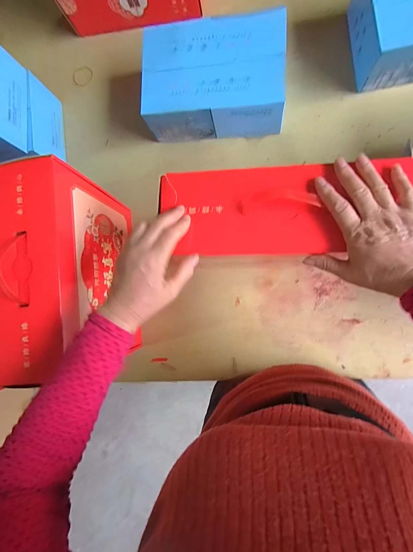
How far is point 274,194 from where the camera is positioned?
35.6cm

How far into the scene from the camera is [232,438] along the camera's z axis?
0.256 m

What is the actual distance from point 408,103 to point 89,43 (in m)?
0.775

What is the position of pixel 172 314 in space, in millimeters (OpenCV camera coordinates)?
(-79, 89, 642)

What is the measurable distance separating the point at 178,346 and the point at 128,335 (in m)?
0.329

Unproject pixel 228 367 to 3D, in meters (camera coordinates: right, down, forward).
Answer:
(0.048, 0.205, 0.620)

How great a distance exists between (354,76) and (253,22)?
0.249 metres

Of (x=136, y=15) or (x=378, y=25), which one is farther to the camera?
(x=136, y=15)

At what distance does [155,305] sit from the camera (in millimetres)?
339

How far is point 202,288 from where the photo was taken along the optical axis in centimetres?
64.0

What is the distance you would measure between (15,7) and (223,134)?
694mm

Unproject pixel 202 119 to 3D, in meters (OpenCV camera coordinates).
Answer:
(-0.008, -0.327, 0.578)

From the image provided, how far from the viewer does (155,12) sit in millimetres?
655

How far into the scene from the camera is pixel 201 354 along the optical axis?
2.084 ft

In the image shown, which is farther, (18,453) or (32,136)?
(32,136)

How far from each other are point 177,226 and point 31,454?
295mm

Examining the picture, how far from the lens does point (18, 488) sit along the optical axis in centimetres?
28.2

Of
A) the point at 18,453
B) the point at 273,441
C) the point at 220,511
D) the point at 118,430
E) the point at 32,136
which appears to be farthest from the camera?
the point at 118,430

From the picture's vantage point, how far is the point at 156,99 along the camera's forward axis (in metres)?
0.573

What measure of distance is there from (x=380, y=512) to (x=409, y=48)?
0.706m

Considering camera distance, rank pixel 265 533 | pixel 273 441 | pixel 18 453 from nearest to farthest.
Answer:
pixel 265 533, pixel 273 441, pixel 18 453

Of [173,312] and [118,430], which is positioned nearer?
[173,312]

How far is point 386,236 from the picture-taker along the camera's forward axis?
0.307 meters
